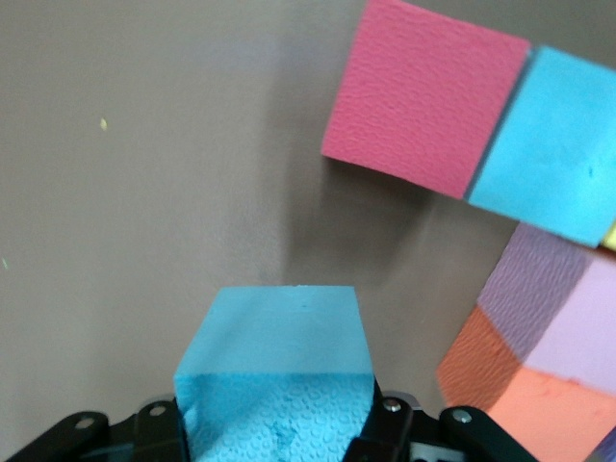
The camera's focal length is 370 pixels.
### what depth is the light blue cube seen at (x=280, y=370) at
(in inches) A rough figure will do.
4

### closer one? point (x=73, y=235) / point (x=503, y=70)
point (x=503, y=70)

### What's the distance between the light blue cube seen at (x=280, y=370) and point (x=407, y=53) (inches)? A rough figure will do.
4

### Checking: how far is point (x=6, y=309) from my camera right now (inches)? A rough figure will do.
10

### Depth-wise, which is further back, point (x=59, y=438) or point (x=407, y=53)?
point (x=407, y=53)

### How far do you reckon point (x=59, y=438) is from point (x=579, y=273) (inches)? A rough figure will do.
8

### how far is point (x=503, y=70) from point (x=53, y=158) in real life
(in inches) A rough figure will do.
9

